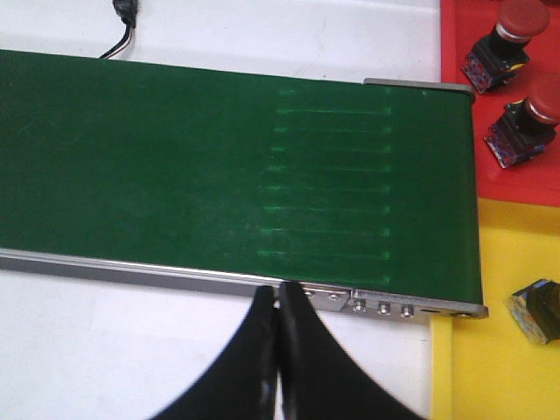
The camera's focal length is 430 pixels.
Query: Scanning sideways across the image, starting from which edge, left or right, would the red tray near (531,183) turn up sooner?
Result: right
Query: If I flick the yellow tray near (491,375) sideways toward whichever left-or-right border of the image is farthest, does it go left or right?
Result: left
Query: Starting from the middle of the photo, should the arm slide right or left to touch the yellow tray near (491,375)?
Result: right
